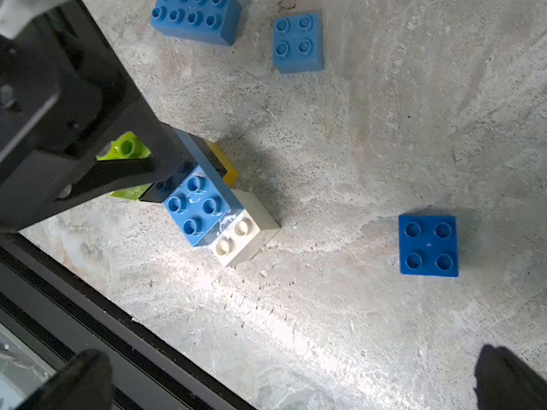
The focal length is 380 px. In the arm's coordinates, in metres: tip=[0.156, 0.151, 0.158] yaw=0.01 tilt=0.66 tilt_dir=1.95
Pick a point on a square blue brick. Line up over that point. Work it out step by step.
Square blue brick: at (426, 233)
Where the gripper would land: (354, 273)
Gap right in the picture ≈ 0.042 m
Gap up in the picture ≈ 0.026 m
Picture right, in the arm's axes = (cos(yaw), sin(yaw)) = (cos(0.01), sin(0.01)) = (1.000, 0.010)
Picture up, in the arm's axes = (-sin(yaw), cos(yaw)) = (-0.010, 1.000)
Move = gap right * picture right + gap up * picture up = 0.042 * (1.000, 0.010) + 0.026 * (-0.010, 1.000) = (0.042, 0.026) m
Target = tip + move = (0.156, 0.151) + (0.042, 0.026) = (0.198, 0.177) m
Length of the move = sqrt(0.042^2 + 0.026^2) = 0.049 m
Already lined up (within 0.02 m)? 0.049 >= 0.02, so no
